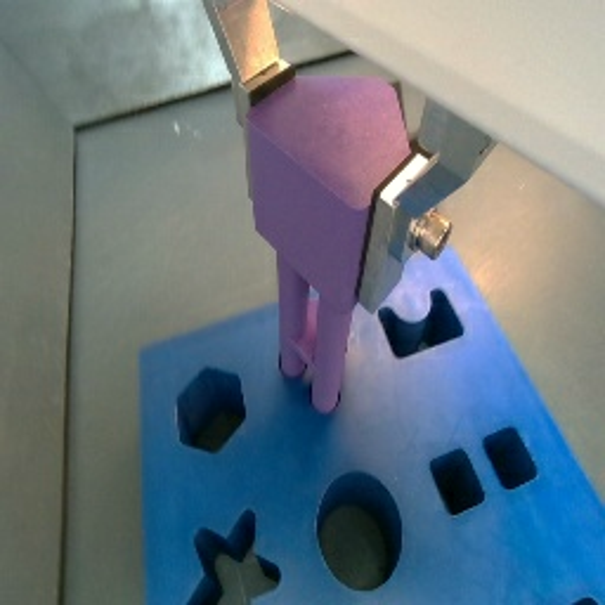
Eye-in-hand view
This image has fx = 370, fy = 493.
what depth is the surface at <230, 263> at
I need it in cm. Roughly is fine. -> The surface at <230, 263> sits about 34 cm away.
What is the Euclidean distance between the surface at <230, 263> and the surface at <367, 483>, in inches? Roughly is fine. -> That's roughly 8 in.
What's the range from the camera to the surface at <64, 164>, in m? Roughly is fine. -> Estimated at 0.40 m.
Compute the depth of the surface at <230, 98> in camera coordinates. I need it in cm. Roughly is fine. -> 46 cm from the camera.
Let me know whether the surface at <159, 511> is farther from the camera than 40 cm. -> No.
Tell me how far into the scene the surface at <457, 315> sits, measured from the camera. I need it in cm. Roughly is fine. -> Approximately 24 cm.
